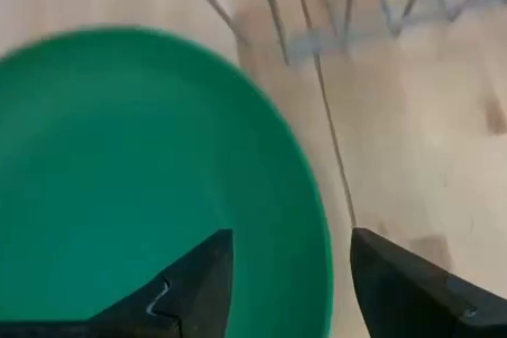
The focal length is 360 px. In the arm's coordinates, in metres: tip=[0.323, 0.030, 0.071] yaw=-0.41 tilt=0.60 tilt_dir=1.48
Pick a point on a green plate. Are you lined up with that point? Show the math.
Green plate: pixel (110, 147)
Going straight down, the gripper lands at: (319, 250)
Offset right in the picture: about -0.124 m
Offset up in the picture: about 0.060 m
Picture right, in the arm's axes = (cos(yaw), sin(yaw)) = (cos(-0.41), sin(-0.41)) = (0.917, -0.399)
Picture up, in the arm's axes = (-sin(yaw), cos(yaw)) = (0.399, 0.917)
Move = offset right * picture right + offset up * picture up = -0.124 * (0.917, -0.399) + 0.060 * (0.399, 0.917) = (-0.090, 0.104) m
Goal = tip + move = (0.323, 0.030) + (-0.090, 0.104) = (0.233, 0.134) m
Distance to move = sqrt((-0.090)^2 + 0.104^2) = 0.138 m
Lined up (within 0.02 m)? 0.138 >= 0.02, so no
